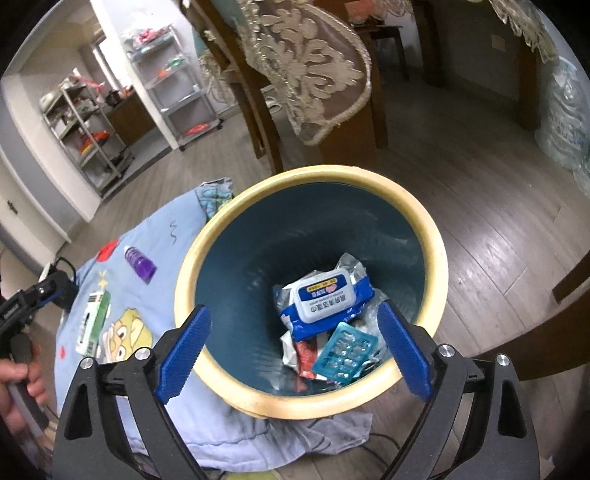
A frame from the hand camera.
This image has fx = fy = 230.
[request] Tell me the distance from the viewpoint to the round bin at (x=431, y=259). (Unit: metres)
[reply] 0.157m.
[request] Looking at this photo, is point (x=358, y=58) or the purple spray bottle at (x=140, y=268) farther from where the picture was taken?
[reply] The purple spray bottle at (x=140, y=268).
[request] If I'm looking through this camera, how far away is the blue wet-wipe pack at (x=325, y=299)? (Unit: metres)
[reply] 0.316m.
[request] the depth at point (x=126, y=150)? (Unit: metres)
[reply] 1.996m.
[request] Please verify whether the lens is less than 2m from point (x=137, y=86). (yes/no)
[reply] Yes.
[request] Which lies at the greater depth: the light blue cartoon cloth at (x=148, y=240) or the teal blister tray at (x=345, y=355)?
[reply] The light blue cartoon cloth.
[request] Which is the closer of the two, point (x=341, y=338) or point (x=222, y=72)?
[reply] Point (x=341, y=338).
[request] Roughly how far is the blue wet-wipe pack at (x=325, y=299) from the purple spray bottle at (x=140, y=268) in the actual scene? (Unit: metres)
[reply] 0.278m.
